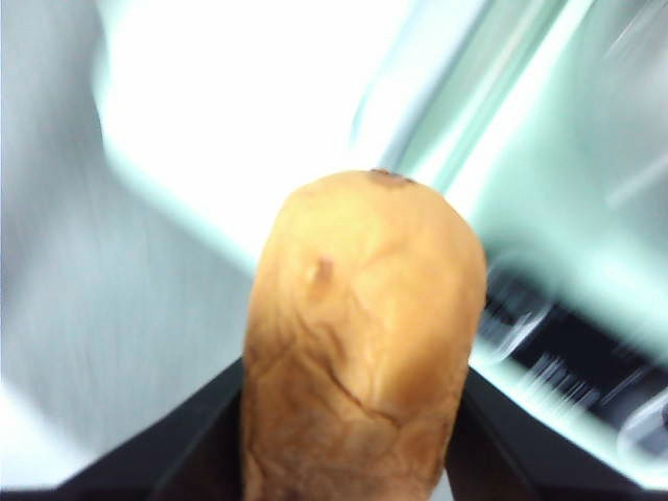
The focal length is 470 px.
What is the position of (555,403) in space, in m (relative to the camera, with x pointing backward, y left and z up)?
(-0.217, -0.098, -0.071)

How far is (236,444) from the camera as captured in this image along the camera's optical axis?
9.7cm

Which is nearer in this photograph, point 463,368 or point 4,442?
point 463,368

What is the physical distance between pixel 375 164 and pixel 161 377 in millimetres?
215

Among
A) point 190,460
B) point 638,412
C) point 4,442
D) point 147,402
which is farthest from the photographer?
point 4,442

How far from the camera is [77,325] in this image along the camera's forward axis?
1.108 feet

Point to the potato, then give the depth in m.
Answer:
[359, 339], 0.075 m

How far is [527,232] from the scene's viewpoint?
21.8cm

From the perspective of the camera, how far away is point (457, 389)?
0.09 meters

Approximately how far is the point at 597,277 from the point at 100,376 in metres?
0.32

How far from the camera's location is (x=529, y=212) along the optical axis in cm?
21.8

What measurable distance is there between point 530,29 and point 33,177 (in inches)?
13.39

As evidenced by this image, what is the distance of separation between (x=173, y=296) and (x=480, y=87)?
0.24 m

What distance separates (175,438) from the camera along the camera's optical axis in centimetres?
7.9

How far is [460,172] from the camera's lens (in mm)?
226

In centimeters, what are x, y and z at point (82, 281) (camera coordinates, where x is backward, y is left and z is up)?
(-33.6, 18.4, -2.3)

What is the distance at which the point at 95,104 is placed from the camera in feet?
1.09

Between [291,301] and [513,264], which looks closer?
[291,301]
